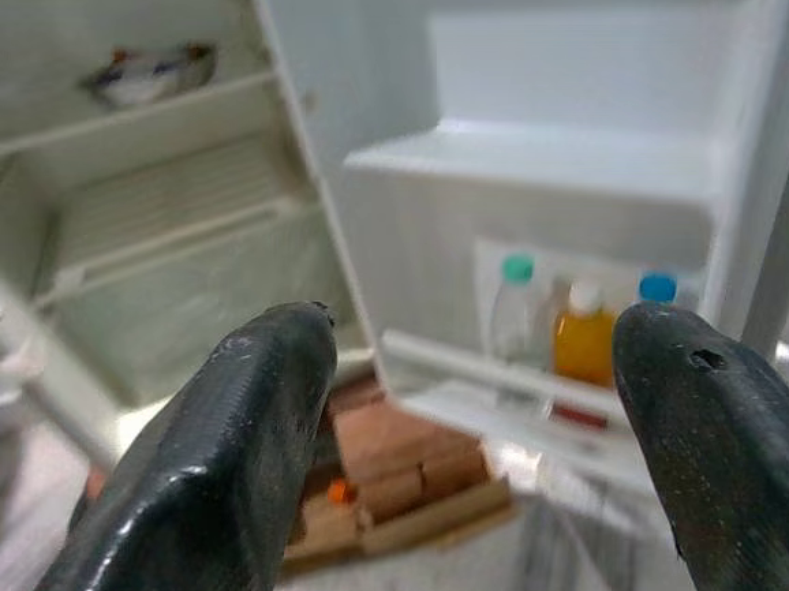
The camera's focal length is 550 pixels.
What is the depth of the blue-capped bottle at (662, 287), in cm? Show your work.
True size ≈ 3.1 cm
Endpoints: (638, 287), (676, 287)
Size in the image = 676 − 638 = 38 px
Depth = focal length × true size ÷ size in the image = 550 × 3.1 ÷ 38 = 44.9 cm
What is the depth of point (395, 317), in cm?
63.6
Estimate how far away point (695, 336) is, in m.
0.079
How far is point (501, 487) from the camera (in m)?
0.892
